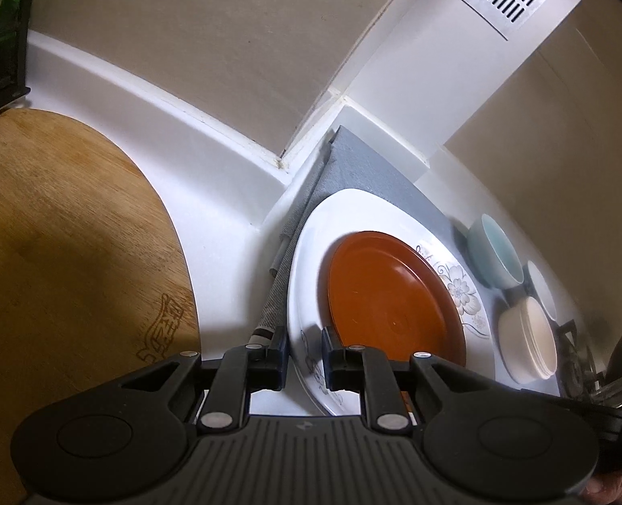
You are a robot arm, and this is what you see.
please estimate depth for the cutting board near (74, 242)
[cm] Leave out the unit.
12.4
Work out how far the surface at (228, 196) is from the camera's viewpoint. [cm] Leave out the unit.
20.2
hey which is further back, the surface at (211, 96) or the surface at (178, 206)
surface at (178, 206)
Depth estimate for the surface at (223, 264), please. [cm] Leave out the unit.
19.0
Depth reading at the surface at (332, 192) (cm)? Leave out the unit.
27.2
